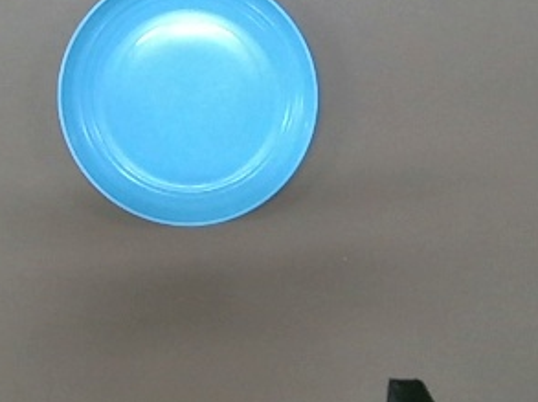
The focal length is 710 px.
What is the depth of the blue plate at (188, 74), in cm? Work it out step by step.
Physical span ≈ 19.5 cm
Edge pixels: (59, 97), (316, 97)
Span in pixels = 316 − 59 = 257 px
Distance = focal length × physical span ÷ span in pixels = 710 × 19.5 ÷ 257 = 53.9 cm
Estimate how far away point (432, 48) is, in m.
0.560
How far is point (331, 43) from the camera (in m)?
0.559
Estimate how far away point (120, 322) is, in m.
0.589
